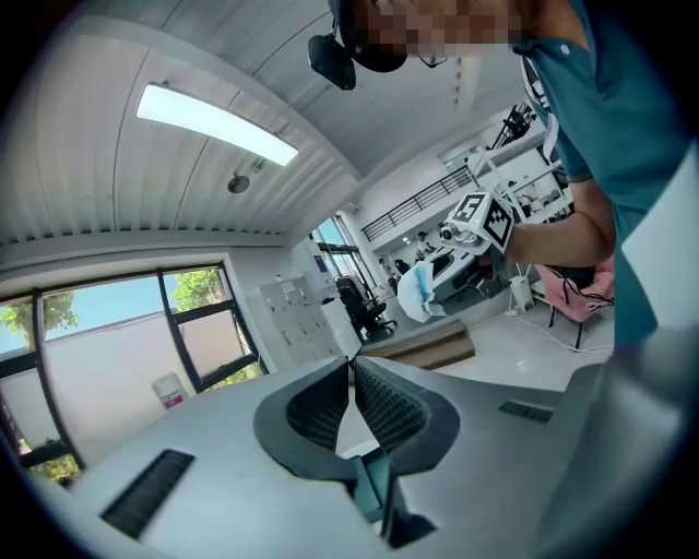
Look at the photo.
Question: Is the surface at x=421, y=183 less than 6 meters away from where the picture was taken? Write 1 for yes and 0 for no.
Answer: 0

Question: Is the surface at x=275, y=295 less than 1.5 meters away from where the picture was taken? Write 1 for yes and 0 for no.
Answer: 0

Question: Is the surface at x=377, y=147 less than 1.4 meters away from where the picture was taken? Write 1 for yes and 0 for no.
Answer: 0

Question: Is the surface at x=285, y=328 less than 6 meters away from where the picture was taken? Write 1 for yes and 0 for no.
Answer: 1

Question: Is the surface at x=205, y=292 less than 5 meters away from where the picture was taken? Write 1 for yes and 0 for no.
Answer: 1

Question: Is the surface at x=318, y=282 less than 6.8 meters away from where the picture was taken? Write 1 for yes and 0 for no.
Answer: 1

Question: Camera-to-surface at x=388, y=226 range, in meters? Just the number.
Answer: 10.47

